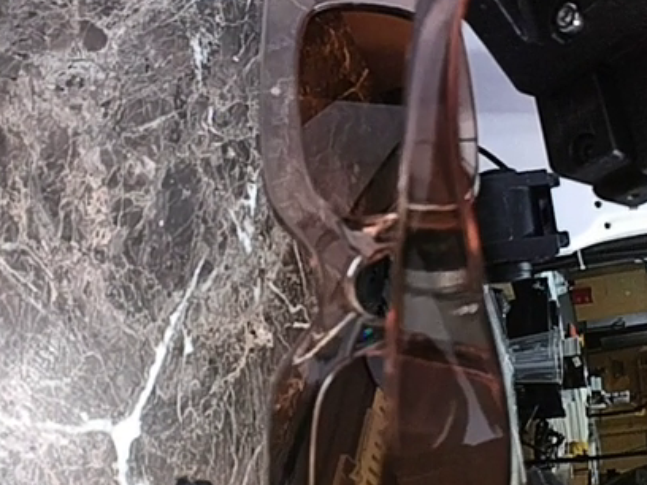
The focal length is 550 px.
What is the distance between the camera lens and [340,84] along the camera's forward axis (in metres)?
0.112

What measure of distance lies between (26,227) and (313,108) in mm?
141

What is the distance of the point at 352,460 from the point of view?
8.5cm

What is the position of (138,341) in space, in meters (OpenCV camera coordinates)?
(-0.082, 0.044, 0.230)

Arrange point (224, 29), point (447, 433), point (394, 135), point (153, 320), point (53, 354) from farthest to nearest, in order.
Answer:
point (224, 29) > point (153, 320) > point (53, 354) > point (394, 135) > point (447, 433)

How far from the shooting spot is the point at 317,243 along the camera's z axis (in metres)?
0.099

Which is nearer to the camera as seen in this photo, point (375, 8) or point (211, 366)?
point (375, 8)

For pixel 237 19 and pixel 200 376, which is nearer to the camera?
pixel 200 376

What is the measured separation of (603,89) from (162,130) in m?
0.214

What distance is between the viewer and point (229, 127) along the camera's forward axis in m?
0.311

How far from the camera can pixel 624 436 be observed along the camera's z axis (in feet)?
12.487

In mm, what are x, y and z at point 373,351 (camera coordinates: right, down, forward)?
(8, 18, 88)

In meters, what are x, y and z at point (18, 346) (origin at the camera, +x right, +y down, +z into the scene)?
(-0.113, 0.039, 0.178)

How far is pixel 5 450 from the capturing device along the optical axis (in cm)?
16.4

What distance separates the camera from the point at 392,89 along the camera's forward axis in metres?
0.113

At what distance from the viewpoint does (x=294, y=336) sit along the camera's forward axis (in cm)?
34.0

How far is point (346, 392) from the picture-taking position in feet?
0.290

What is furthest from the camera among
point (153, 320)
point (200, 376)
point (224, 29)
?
point (224, 29)

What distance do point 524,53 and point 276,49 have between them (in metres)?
0.054

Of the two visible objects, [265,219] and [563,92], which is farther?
[265,219]

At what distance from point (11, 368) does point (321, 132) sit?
0.149 m

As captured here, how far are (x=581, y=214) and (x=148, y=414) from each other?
1.074ft
